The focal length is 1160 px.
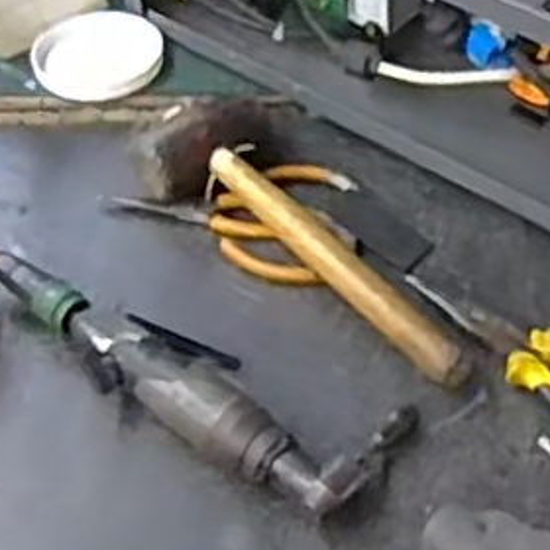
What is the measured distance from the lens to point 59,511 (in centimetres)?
68.6

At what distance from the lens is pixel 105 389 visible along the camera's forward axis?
72.1 centimetres

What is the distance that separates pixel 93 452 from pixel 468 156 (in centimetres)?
35.1

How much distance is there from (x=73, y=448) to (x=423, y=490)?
0.21 metres

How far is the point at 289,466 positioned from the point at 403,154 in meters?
0.30

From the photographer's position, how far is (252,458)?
0.66m

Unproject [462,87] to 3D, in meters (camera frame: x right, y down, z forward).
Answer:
(0.141, -0.142, 0.865)

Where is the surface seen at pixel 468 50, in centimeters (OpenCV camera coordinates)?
(13.3, -15.5, 78.8)

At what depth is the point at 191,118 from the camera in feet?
2.69

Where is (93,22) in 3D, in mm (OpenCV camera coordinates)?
(-146, -205, 957)

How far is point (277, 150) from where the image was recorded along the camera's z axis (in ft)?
2.76

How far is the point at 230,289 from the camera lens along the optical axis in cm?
78.5

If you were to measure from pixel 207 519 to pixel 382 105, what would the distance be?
36.4 centimetres

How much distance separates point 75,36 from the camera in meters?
0.95

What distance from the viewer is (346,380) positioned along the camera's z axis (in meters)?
0.73

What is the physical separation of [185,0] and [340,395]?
0.40m

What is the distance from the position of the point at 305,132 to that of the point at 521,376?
10.32 inches

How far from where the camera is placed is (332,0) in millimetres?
888
